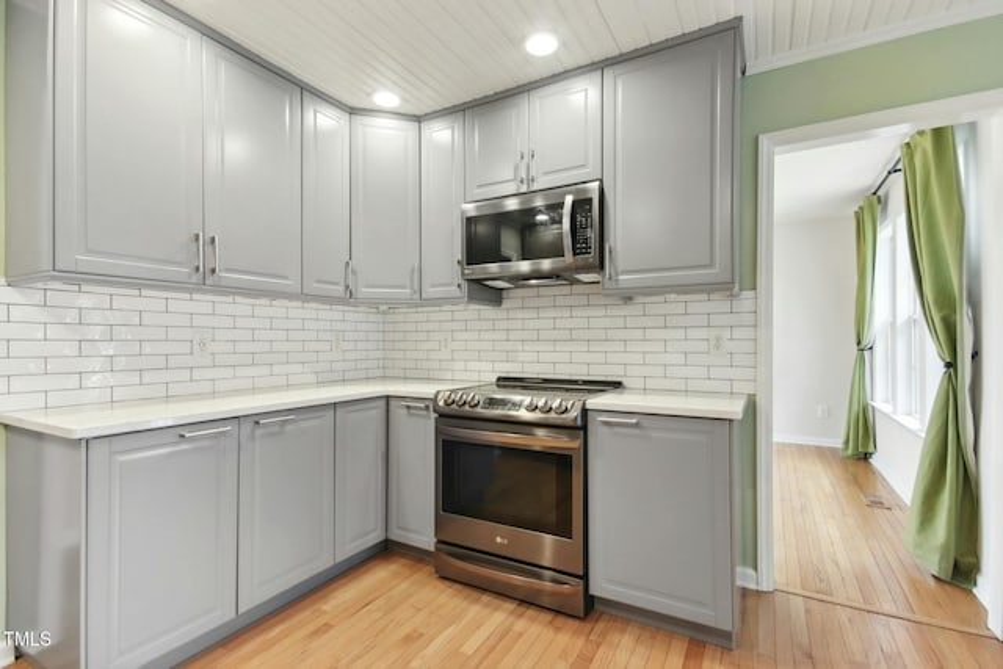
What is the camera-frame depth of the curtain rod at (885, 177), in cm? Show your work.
Edges: (901, 159), (871, 195)
Real span across the view ≈ 37.7 cm
Span in the image = √((901 - 871)² + (195 - 159)²) = 47 px
Focal length ≈ 490 px
Distance = focal length × real span / span in the image = 490 × 37.7 / 47 = 393.0 cm
